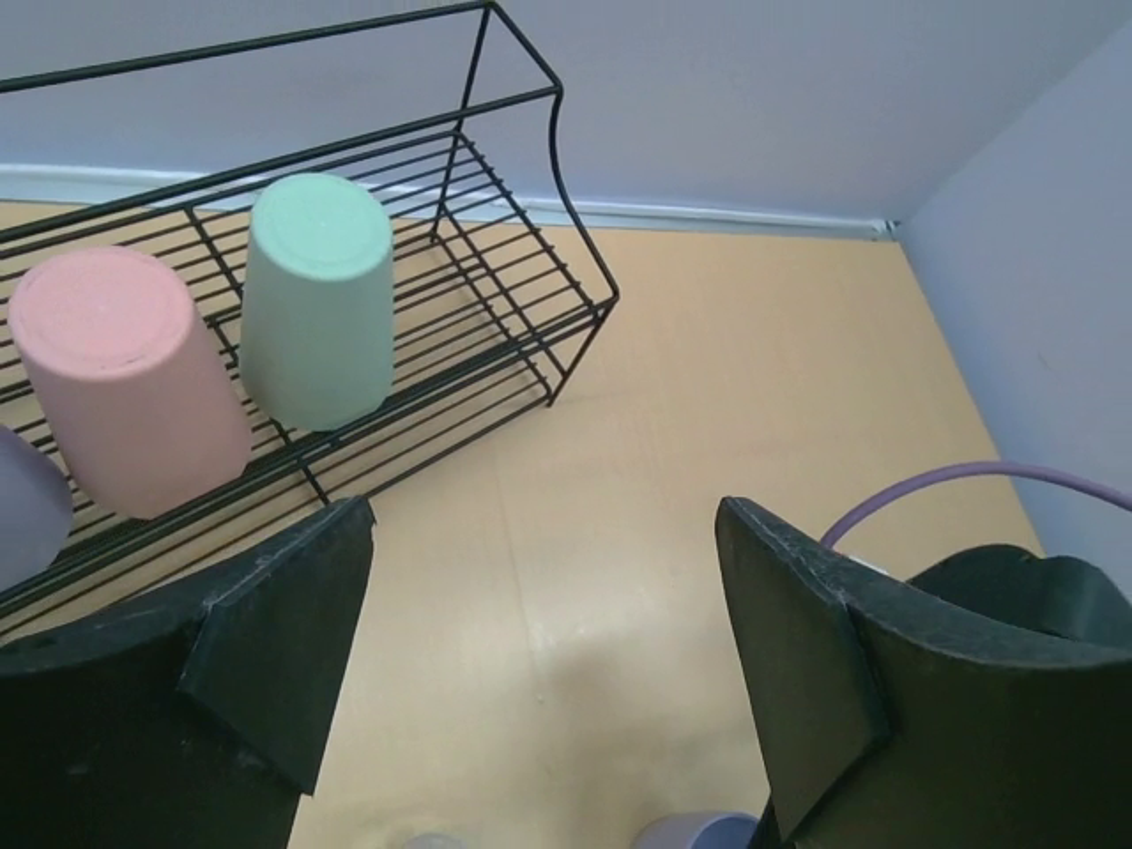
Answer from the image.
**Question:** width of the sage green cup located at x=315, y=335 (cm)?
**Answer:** I'd say 6.8 cm.

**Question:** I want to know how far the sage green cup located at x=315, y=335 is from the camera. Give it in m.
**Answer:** Approximately 0.323 m.

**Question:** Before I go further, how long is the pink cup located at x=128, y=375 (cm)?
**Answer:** Looks like 12.3 cm.

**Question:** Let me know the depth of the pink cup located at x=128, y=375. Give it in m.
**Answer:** It's 0.251 m away.

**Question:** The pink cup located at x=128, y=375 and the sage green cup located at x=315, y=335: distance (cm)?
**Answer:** It comes to 8.8 cm.

